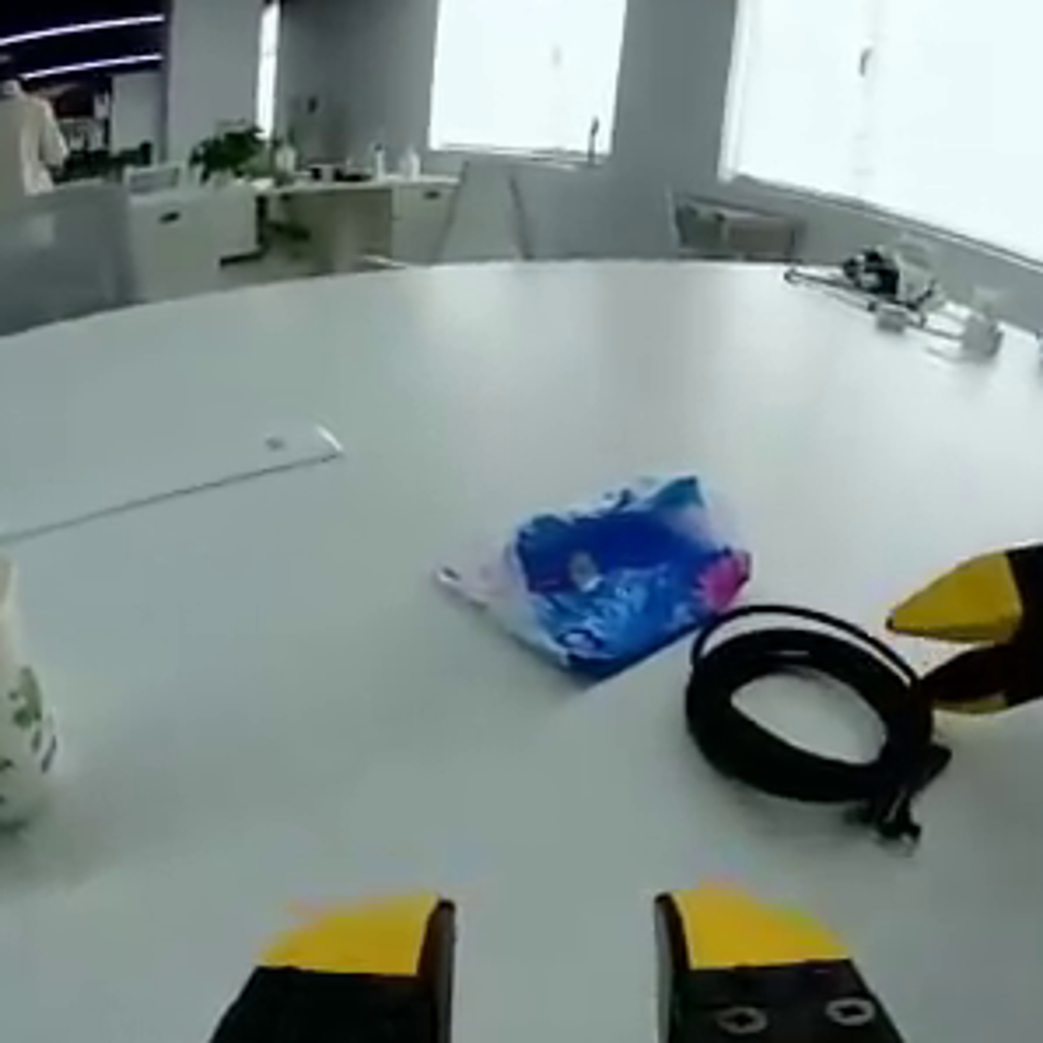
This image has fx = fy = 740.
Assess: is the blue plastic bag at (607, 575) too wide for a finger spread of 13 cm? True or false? false
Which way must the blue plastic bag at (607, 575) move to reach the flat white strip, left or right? left
